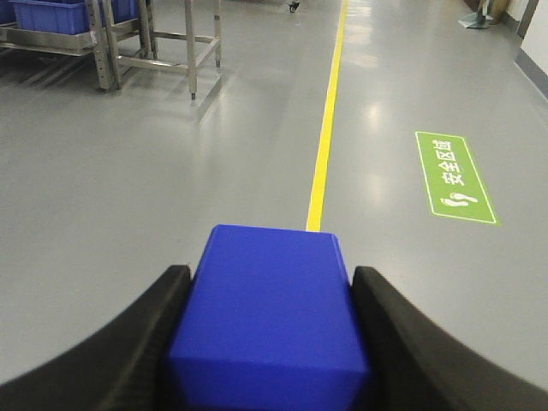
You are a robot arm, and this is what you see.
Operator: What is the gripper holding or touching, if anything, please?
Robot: The gripper is holding a smooth blue object.
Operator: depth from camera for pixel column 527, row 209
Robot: The estimated depth of pixel column 527, row 209 from the camera is 6.2 feet.
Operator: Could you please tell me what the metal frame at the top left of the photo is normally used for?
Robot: Holding or storing items
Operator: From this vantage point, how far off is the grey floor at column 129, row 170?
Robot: The grey floor at column 129, row 170 sits 6.3 feet from the camera.
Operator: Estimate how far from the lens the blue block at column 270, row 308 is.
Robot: Along the camera's viewing axis, the blue block at column 270, row 308 is 0.4 feet out.
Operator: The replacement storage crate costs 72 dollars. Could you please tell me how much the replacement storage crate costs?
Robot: The replacement storage crate costs 72 dollars.
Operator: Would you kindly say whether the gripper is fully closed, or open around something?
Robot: Open around an object
